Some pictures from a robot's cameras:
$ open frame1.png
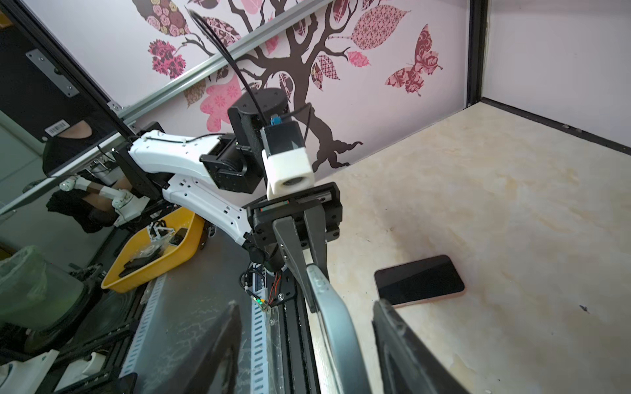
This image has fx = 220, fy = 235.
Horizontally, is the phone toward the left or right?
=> Right.
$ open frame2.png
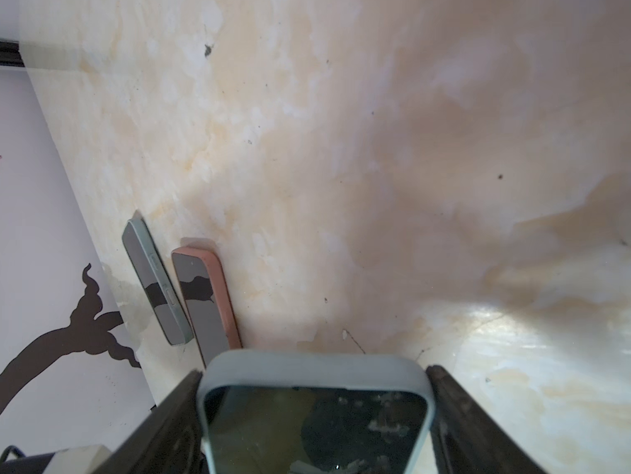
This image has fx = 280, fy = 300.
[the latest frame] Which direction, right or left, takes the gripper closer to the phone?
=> Left.
